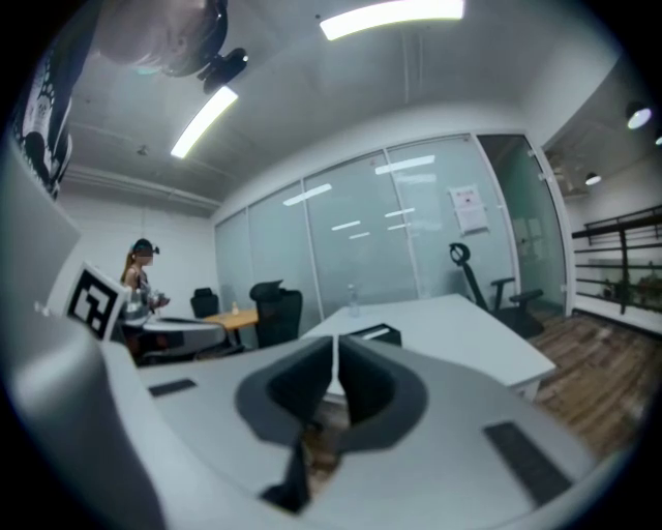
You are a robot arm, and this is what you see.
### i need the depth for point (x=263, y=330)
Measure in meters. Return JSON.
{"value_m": 1.15}

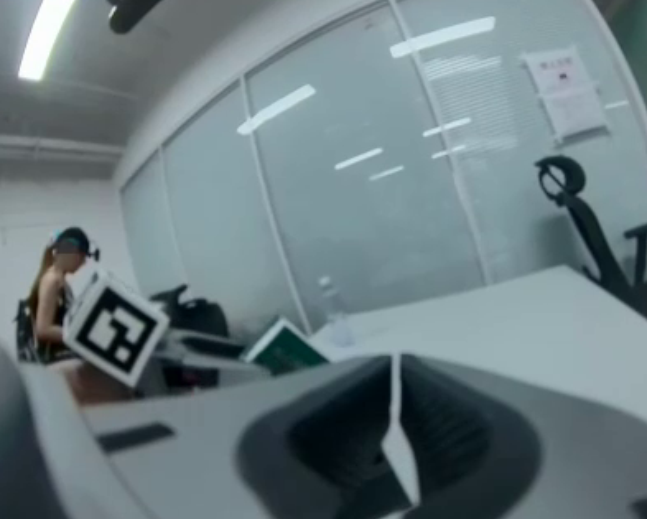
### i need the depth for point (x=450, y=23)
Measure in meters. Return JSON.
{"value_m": 0.85}

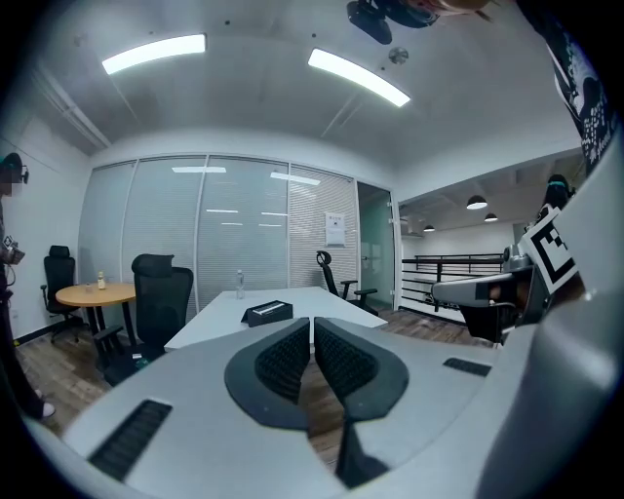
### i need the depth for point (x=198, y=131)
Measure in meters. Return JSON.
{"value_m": 1.43}

